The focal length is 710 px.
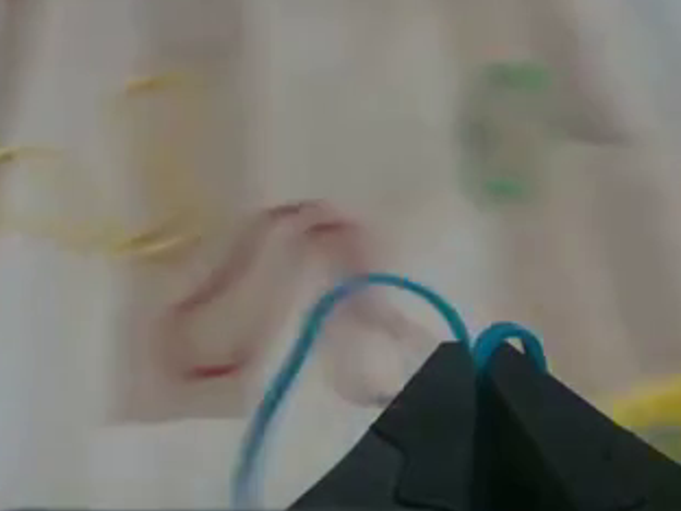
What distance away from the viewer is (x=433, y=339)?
0.249 m

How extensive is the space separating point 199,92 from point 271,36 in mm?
47

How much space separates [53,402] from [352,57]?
186 millimetres

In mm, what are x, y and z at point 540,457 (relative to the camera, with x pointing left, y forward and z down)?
(-20, 70, 20)

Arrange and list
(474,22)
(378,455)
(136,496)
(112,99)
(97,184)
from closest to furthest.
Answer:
(378,455)
(136,496)
(97,184)
(112,99)
(474,22)

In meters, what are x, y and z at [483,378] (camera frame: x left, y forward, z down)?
(-0.019, 0.090, 0.016)

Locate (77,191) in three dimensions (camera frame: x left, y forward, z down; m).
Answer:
(0.094, 0.266, -0.023)

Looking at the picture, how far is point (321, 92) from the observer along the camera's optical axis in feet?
0.997

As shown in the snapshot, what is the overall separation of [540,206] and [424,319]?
0.244 feet

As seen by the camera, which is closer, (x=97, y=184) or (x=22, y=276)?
(x=22, y=276)

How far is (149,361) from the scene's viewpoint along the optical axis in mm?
235

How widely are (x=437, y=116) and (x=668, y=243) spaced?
111 mm

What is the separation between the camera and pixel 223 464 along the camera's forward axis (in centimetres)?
22.0

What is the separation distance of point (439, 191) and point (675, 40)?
170 millimetres

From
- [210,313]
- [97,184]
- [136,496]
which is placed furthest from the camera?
[97,184]

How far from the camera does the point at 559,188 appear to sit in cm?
29.0

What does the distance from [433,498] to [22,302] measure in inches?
8.38

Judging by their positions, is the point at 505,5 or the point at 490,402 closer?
the point at 490,402

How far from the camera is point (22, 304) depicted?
0.242 metres

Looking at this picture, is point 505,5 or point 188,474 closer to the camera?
point 188,474

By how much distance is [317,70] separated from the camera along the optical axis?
0.311 metres

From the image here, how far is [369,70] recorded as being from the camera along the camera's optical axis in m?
0.314

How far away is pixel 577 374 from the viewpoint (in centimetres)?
24.7
